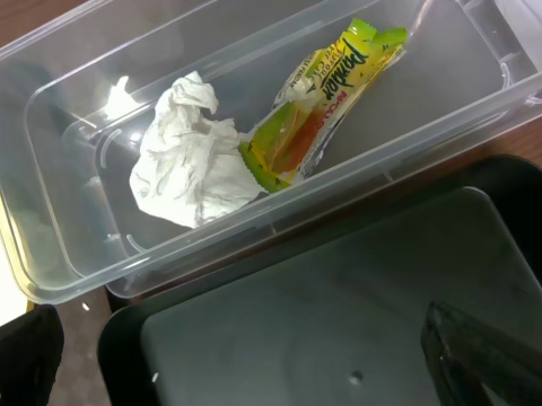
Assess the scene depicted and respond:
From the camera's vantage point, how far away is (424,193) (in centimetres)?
24.8

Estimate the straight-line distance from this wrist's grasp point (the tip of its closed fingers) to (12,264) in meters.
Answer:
0.120

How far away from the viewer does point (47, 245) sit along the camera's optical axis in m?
0.174

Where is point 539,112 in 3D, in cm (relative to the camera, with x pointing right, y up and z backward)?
(17.5, 6.0, -25.7)

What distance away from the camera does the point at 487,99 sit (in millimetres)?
162

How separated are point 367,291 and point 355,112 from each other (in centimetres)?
12.2

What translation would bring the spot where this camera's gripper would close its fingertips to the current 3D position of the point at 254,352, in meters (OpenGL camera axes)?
(-0.001, -0.062, -0.142)

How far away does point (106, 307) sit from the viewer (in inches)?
9.60

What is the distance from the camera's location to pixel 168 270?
9.63 inches

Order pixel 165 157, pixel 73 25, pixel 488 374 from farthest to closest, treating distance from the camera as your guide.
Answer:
pixel 165 157 → pixel 73 25 → pixel 488 374

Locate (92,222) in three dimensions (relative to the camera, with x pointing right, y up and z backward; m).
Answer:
(-0.127, -0.014, -0.248)

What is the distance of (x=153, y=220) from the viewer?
251 millimetres

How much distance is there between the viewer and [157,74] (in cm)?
25.2

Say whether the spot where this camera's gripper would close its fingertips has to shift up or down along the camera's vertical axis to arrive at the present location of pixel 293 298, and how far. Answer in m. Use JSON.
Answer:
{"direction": "down", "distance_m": 0.028}

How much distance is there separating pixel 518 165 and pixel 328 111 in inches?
4.46

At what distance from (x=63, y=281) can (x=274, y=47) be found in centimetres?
21.3

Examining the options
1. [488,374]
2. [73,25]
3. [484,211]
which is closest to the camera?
[488,374]

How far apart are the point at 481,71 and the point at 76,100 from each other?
27.5cm

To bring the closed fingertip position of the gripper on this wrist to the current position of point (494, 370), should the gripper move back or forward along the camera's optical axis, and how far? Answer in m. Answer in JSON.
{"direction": "back", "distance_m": 0.024}

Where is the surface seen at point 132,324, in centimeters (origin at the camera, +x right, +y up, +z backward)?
(-9.0, -7.9, -23.2)

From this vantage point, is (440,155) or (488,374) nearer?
(488,374)

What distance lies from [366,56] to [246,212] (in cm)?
15.3

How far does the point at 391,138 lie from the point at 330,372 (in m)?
0.159

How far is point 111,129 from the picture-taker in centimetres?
26.4

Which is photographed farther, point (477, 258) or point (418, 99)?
point (418, 99)

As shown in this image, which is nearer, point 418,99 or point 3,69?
point 3,69

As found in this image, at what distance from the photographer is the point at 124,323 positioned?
226 mm
